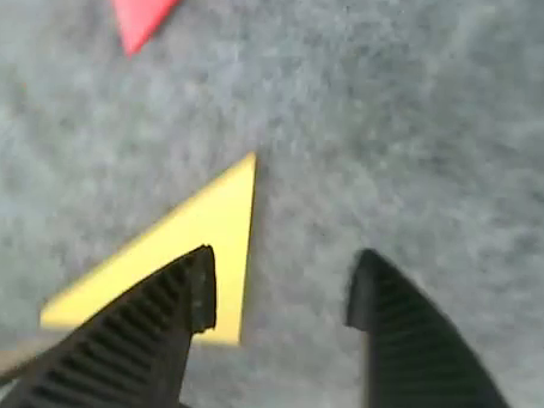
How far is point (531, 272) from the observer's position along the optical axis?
18.0cm

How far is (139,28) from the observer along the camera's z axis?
135 mm

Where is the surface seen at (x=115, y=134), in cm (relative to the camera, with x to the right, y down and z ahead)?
(-4.6, -2.0, 15.5)

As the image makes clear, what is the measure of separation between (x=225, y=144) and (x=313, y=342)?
0.276ft

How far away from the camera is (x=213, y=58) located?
0.142 m

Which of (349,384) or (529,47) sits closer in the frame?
(529,47)

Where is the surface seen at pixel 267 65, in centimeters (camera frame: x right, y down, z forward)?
(-0.1, -3.7, 14.3)

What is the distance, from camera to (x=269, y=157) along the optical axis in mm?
158

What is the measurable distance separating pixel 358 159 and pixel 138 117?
65 mm

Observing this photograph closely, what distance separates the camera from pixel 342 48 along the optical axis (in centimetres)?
14.0

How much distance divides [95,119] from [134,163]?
1.7 centimetres

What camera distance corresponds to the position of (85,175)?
16.3 cm

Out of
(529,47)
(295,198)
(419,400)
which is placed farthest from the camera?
(295,198)

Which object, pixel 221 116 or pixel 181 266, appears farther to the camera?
pixel 221 116

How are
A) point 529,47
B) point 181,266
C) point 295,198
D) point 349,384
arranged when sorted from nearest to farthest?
point 181,266 → point 529,47 → point 295,198 → point 349,384

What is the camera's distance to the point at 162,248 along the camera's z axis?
0.174m

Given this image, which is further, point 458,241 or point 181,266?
point 458,241

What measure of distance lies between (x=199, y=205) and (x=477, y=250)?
8.8 centimetres

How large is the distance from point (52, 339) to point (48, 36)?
11.4cm

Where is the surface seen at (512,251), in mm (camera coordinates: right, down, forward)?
(75, 15, 175)

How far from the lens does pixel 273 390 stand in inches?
8.36

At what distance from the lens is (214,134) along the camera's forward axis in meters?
0.154

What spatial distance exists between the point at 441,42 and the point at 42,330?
0.165m
